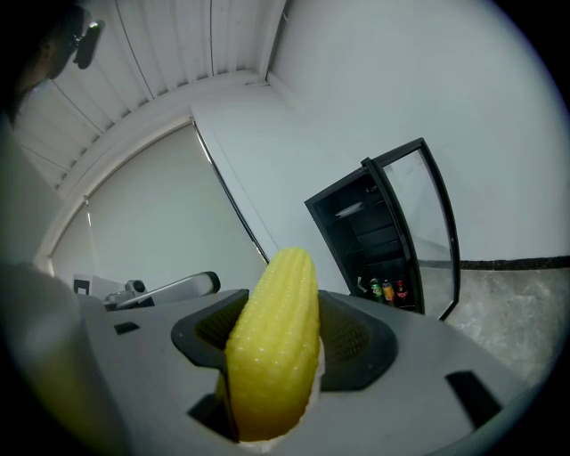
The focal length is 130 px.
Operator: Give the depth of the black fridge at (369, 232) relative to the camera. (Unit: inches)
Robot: Approximately 32.0 in
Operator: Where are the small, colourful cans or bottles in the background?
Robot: They are in the lower part of the open black cabinet.
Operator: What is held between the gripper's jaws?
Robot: A yellow corn cob
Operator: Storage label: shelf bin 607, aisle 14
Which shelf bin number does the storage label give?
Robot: Bin 607
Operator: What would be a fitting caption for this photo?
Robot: A gripper holds a corn cob in a white room, with an open black mini fridge in the background.
